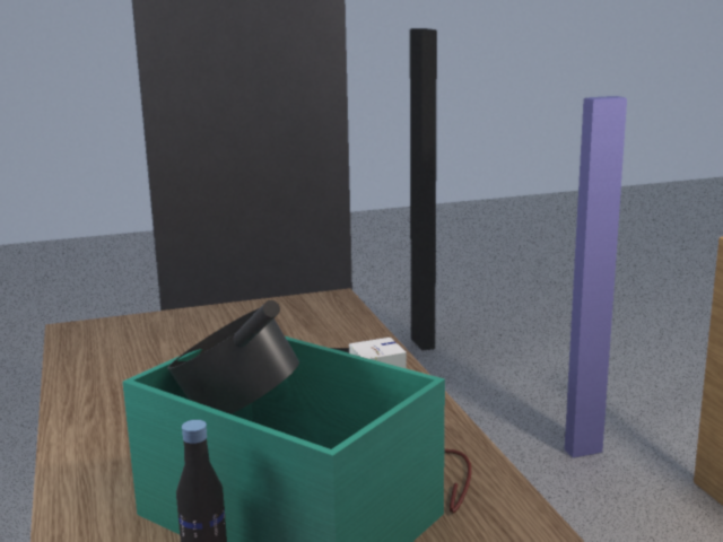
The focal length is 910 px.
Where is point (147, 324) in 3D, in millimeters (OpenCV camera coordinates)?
(-501, 125, 2126)

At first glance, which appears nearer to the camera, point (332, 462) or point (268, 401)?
point (332, 462)

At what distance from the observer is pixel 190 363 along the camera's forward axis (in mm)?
1264

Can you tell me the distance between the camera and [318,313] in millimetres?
2175

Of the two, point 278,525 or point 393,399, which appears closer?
point 278,525

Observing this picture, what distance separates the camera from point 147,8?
2235 millimetres

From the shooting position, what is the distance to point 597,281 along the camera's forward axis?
270.9 cm

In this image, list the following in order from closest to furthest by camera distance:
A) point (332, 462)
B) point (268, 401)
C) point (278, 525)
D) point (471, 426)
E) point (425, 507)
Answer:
point (332, 462)
point (278, 525)
point (425, 507)
point (268, 401)
point (471, 426)

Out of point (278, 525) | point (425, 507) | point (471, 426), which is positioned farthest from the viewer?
point (471, 426)

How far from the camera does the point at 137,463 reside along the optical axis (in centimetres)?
133.2

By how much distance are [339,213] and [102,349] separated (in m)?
0.818

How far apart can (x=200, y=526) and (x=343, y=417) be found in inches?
12.80

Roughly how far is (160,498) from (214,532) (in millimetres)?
186

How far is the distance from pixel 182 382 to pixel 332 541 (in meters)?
0.328

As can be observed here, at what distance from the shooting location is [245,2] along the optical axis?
90.54 inches

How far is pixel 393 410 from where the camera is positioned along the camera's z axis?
1196mm

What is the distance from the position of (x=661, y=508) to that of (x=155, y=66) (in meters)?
1.849

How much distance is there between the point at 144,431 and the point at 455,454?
52.4cm

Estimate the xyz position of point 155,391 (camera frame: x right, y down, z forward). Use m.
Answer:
(-0.287, 0.168, 1.266)

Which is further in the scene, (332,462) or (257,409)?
(257,409)

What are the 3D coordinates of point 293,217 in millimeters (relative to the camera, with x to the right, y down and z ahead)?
(-188, -148, 2501)

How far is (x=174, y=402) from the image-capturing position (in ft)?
4.072

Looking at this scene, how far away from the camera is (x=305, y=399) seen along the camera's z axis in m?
1.448
